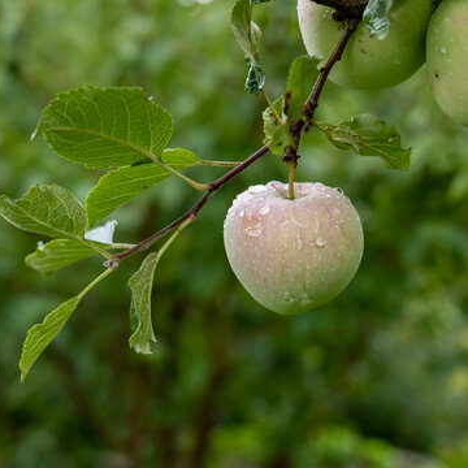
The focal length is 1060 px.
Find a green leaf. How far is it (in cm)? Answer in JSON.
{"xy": [105, 126], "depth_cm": 48.7}
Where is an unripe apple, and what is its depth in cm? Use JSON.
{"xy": [293, 245], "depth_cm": 49.7}
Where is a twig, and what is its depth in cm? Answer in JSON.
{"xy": [258, 154], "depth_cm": 47.5}
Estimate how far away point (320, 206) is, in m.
0.50
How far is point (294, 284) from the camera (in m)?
0.50
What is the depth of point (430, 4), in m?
0.49
